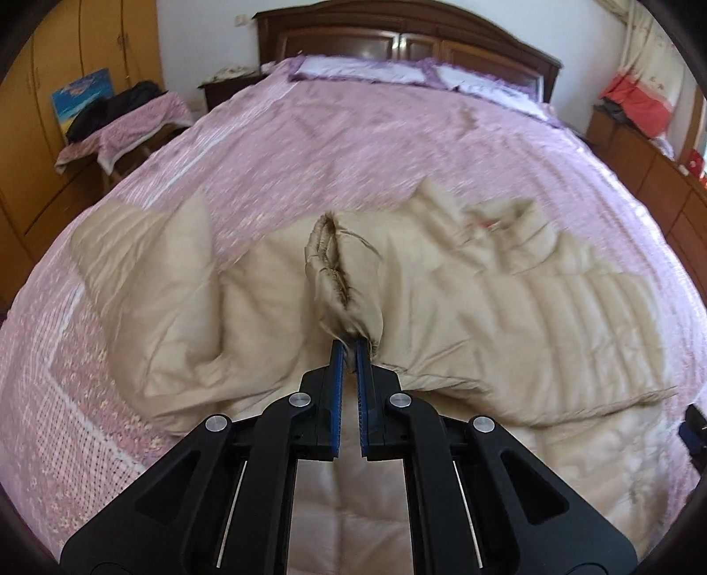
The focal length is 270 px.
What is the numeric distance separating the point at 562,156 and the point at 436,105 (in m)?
0.441

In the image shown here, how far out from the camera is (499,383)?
13.0cm

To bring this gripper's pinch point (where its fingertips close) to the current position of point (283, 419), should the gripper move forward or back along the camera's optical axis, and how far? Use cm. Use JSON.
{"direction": "back", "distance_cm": 6.4}

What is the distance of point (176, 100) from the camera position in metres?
0.988

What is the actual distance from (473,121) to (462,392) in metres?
0.746

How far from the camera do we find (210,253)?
16.8cm

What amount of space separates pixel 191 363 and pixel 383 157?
389 mm

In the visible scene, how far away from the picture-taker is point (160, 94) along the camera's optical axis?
90.6 centimetres

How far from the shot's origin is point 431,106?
2.223 ft

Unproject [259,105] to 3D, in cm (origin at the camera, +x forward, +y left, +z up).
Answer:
(67.1, 28.4, 55.7)

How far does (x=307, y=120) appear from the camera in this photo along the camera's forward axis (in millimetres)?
540

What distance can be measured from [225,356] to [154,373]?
0.150 ft

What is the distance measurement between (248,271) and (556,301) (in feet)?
0.812

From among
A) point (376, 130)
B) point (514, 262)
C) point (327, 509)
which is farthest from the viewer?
point (376, 130)

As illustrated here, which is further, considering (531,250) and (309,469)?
(531,250)

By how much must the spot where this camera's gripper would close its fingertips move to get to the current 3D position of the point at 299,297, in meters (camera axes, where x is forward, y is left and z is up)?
(0.055, 0.035, 0.026)

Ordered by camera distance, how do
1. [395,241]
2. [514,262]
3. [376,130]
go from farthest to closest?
[376,130]
[514,262]
[395,241]

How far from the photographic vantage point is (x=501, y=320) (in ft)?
0.509

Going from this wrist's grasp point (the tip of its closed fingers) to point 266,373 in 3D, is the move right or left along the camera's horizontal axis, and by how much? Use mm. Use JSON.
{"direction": "left", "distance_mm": 47}

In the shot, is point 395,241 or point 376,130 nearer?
point 395,241

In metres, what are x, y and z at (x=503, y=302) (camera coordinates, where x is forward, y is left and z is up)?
(0.167, -0.107, -0.013)

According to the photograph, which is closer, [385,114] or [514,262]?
[514,262]

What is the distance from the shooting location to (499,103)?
0.922 m

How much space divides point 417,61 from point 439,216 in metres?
1.553

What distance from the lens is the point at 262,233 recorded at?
0.266 m

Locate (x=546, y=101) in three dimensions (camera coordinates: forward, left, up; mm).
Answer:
(1173, -1378, 1280)

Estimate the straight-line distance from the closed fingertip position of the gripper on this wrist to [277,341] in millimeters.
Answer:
54
